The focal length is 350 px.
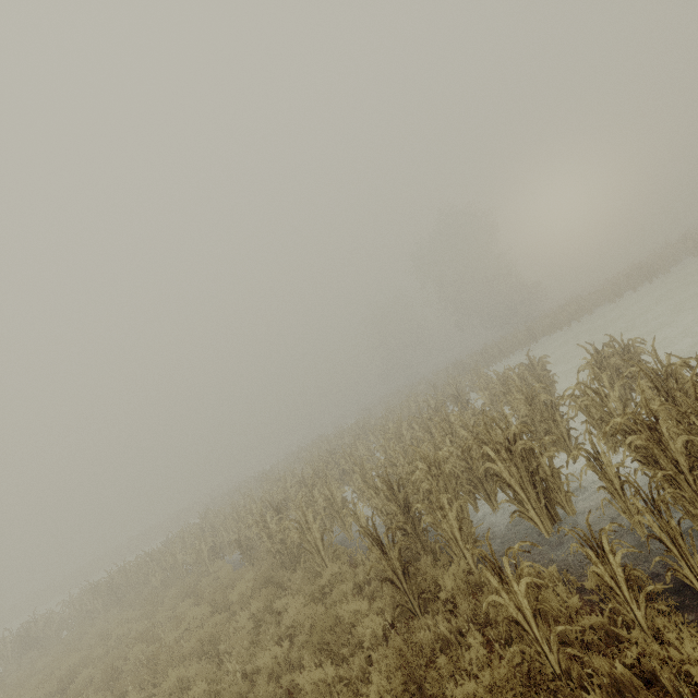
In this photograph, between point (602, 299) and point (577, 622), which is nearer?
point (577, 622)

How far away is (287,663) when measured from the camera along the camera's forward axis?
236 inches

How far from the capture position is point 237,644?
679 centimetres

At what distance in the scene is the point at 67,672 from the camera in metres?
10.6

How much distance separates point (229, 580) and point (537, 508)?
973 centimetres

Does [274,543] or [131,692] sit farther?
[274,543]

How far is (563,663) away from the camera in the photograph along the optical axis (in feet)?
11.0

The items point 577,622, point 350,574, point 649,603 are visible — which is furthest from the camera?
point 350,574

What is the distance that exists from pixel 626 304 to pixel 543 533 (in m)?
25.5

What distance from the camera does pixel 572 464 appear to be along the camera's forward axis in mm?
7766

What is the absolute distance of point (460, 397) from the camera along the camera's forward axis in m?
15.8

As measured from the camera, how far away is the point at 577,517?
232 inches

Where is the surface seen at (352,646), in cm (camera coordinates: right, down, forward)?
(6, 453, 532)

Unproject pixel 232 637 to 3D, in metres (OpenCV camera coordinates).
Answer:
(-2.44, 6.07, 7.34)

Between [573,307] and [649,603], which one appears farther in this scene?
[573,307]

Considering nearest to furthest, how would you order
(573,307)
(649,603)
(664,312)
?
(649,603), (664,312), (573,307)

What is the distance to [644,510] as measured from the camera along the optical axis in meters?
3.68

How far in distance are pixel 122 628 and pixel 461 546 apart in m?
12.4

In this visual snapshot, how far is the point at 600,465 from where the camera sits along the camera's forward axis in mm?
4855

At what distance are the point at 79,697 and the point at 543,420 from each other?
12.3 meters

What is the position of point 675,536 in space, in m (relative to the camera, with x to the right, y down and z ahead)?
(3.35, 1.92, 3.58)
